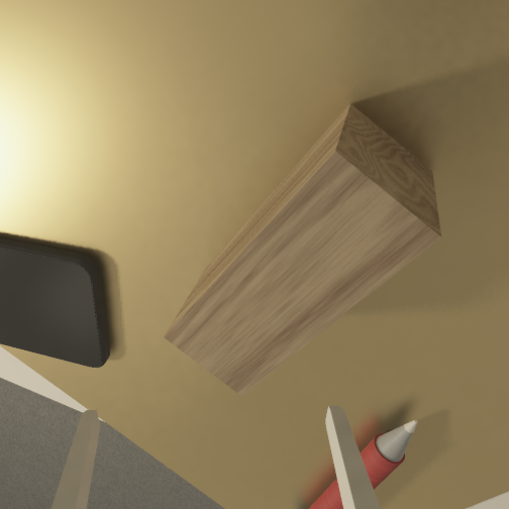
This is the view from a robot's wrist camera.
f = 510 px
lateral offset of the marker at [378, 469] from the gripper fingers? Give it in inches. Roughly 3.2 in right for the marker at [378, 469].
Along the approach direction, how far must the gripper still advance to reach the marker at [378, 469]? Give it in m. Something like 0.045 m.
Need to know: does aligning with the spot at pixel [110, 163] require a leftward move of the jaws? yes
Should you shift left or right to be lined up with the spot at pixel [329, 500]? Going by the photo, right.
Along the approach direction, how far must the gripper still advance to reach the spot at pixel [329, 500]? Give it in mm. That'd be 50 mm.
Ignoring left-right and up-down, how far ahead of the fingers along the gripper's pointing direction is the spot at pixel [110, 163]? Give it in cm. About 11.7 cm along the axis.
